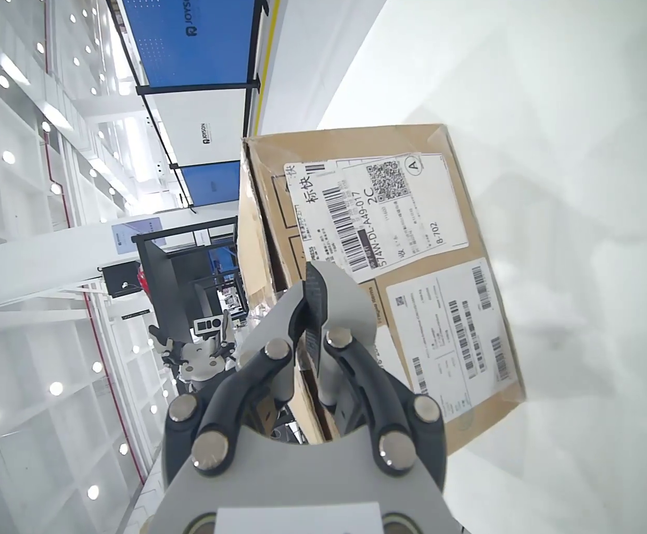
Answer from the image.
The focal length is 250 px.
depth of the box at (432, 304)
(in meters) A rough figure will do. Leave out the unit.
0.17

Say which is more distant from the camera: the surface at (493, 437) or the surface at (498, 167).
surface at (493, 437)

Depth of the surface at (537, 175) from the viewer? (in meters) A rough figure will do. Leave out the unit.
0.15

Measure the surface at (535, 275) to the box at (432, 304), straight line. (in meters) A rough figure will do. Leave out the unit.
0.08

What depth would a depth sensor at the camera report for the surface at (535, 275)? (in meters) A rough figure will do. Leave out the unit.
0.17

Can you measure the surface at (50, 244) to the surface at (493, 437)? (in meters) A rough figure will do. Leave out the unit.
4.75

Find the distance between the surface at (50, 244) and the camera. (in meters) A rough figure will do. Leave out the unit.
3.06

